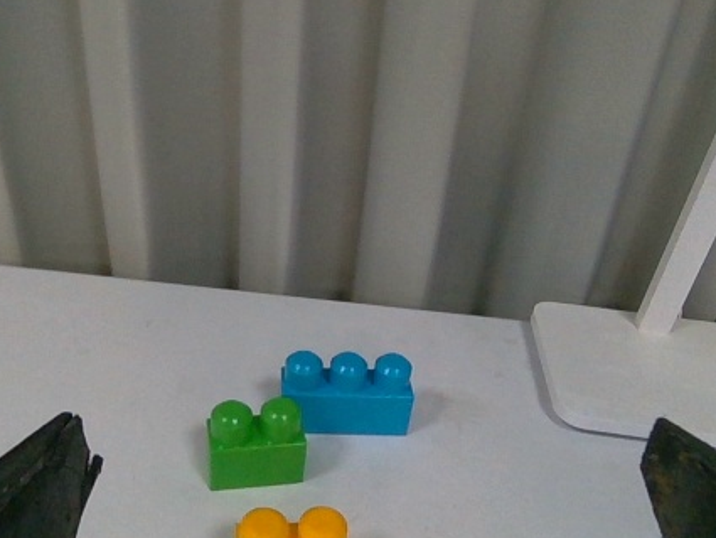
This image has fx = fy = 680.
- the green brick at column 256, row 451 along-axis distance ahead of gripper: 10in
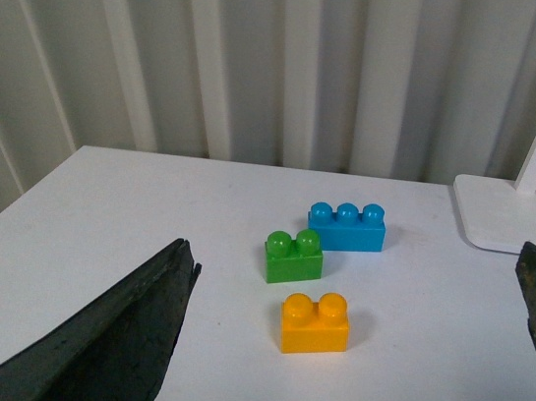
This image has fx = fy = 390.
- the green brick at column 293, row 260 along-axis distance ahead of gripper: 10in
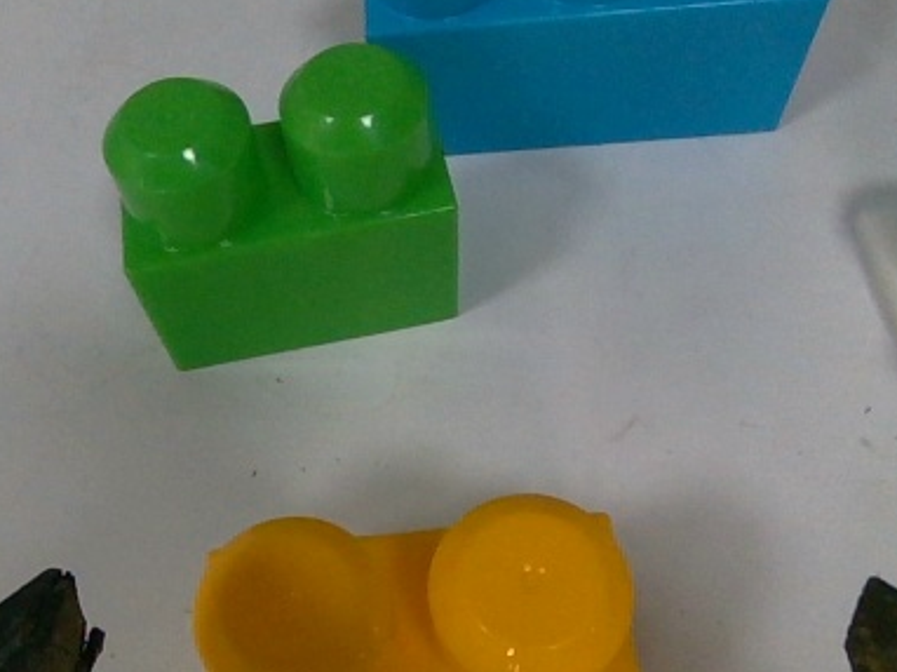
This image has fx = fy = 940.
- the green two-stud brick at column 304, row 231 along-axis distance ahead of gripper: 3in
